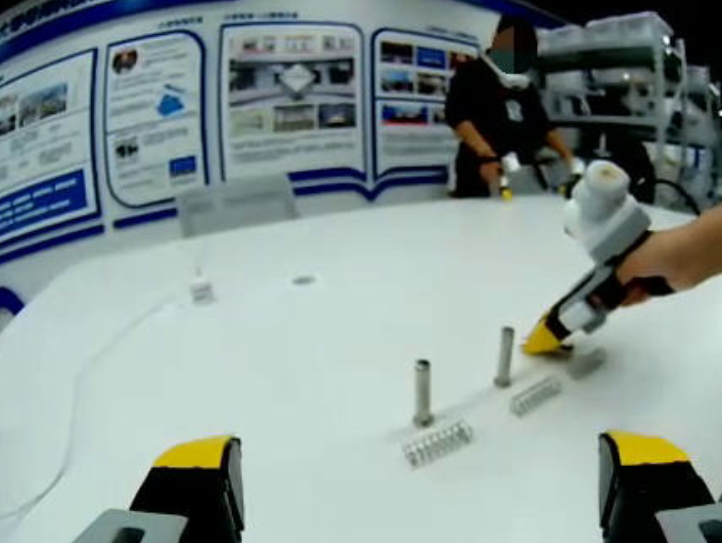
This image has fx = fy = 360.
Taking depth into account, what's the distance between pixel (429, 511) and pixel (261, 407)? 7 inches
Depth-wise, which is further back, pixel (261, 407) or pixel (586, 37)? pixel (586, 37)
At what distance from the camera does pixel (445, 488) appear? 8 inches
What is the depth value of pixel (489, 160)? 54 inches
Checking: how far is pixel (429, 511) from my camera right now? 7 inches
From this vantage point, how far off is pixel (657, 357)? 11 inches
